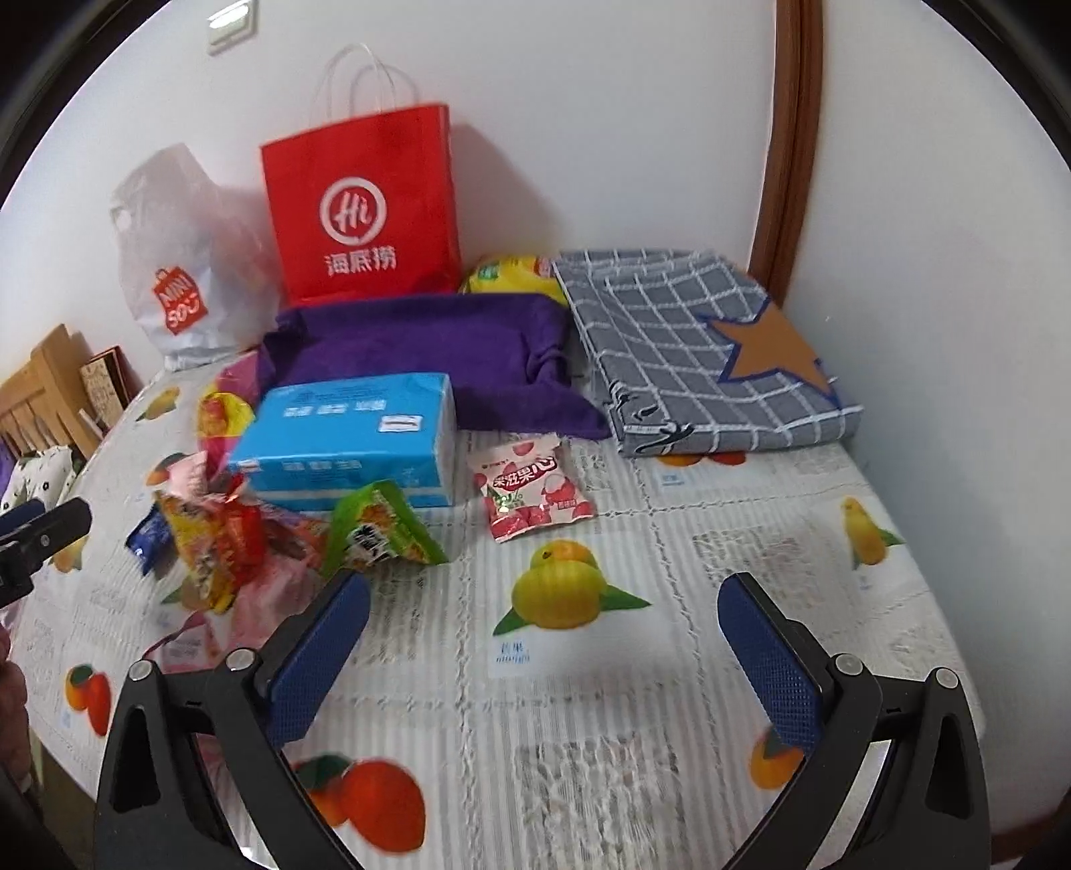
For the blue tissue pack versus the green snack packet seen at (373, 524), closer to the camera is the green snack packet.
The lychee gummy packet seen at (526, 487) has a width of 57 millimetres.
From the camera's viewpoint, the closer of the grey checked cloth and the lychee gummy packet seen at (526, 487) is the lychee gummy packet.
